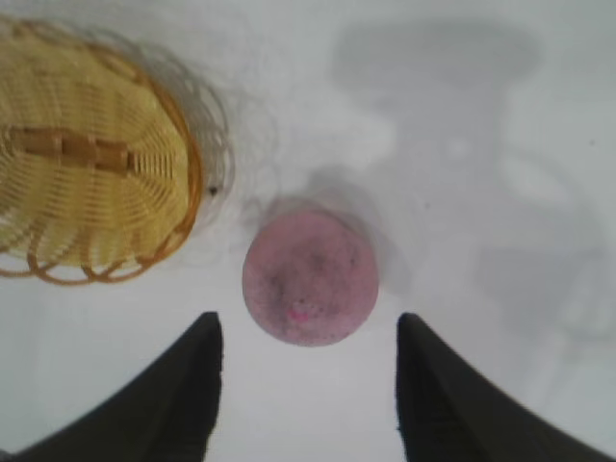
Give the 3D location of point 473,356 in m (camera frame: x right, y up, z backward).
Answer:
(0.079, -0.066, -0.241)

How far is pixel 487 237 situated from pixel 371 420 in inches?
4.53

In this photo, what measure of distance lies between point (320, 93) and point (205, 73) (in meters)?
0.056

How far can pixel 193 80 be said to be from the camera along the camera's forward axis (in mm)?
238

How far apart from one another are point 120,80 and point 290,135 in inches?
3.02

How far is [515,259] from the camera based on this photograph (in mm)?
225

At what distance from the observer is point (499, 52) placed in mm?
208

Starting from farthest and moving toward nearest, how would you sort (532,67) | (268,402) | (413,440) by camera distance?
1. (268,402)
2. (532,67)
3. (413,440)

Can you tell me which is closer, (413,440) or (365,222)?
(413,440)

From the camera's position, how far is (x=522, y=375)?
0.238 meters

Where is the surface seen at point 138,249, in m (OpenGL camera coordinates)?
(-0.084, -0.014, -0.240)

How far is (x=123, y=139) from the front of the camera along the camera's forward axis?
23.9 cm

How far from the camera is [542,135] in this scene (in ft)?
0.690

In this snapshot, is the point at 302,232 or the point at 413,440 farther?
the point at 302,232

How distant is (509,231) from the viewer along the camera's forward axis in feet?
0.730

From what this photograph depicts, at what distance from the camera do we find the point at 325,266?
0.672ft

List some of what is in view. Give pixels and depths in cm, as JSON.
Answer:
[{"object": "peach", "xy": [309, 278], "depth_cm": 20.4}, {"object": "basket", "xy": [87, 183], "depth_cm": 25.1}]

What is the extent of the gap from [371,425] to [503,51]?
0.194 meters
